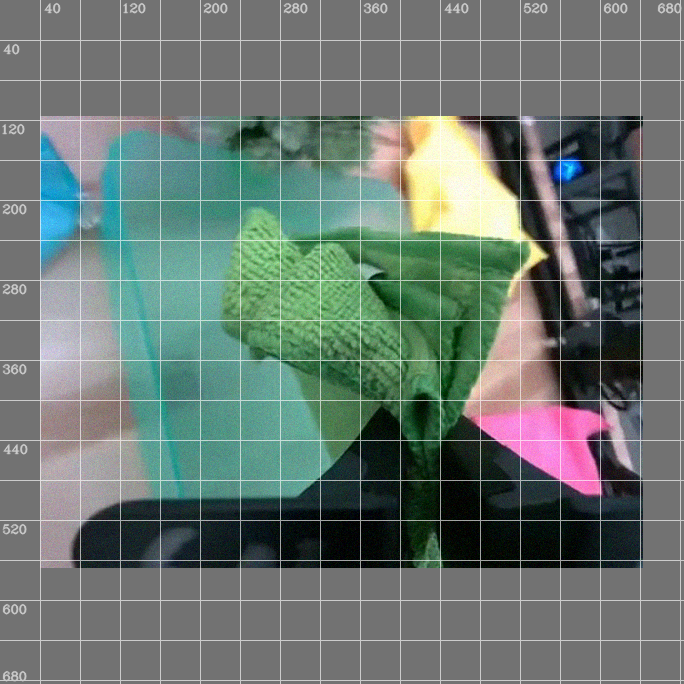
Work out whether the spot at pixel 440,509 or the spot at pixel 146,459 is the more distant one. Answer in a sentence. The more distant is the spot at pixel 146,459.
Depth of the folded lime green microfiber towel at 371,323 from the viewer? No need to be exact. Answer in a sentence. It's 10 cm away.
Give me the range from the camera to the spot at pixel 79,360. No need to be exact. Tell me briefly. About 21 cm.
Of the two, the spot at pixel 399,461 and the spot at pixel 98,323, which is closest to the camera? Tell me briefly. Closer: the spot at pixel 399,461
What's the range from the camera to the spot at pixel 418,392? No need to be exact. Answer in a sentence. It's roughly 8 cm from the lens.
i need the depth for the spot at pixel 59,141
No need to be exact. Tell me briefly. Somewhere near 22 cm.
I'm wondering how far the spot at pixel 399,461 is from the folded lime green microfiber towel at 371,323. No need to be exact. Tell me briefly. Straight line: 4 cm.
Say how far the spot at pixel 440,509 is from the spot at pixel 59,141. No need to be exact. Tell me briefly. Estimated: 25 cm.
